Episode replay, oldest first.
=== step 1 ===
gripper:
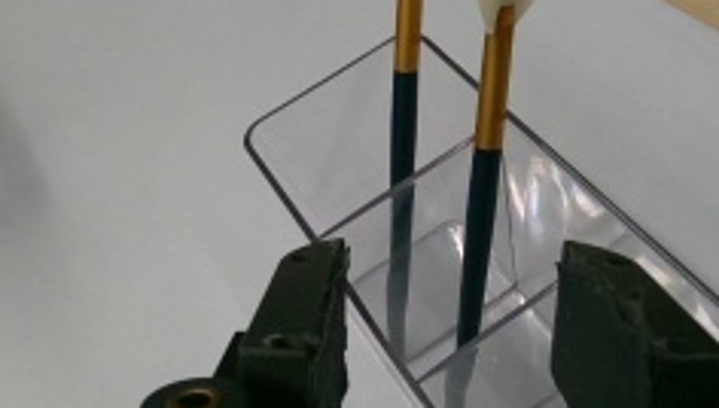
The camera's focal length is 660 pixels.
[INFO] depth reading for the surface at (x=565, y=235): 18.2 cm
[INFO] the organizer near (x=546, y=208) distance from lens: 18.3 cm
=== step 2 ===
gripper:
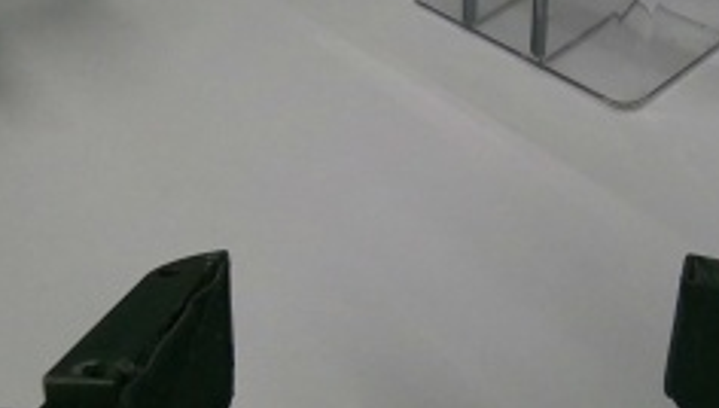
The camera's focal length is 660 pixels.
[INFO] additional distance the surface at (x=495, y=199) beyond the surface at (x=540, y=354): 4.2 cm
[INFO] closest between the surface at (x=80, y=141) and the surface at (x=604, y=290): The surface at (x=604, y=290)
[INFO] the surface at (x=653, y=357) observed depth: 16.9 cm
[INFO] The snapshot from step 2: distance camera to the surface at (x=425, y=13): 30.5 cm
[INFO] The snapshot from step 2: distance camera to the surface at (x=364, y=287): 20.7 cm
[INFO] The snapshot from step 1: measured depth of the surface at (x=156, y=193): 33.5 cm
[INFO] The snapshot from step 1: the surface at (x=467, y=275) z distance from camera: 19.6 cm
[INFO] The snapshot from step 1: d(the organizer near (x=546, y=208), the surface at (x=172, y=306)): 17.9 cm
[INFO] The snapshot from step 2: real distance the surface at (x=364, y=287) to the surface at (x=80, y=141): 16.5 cm
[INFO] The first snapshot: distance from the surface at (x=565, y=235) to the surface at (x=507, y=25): 6.0 cm
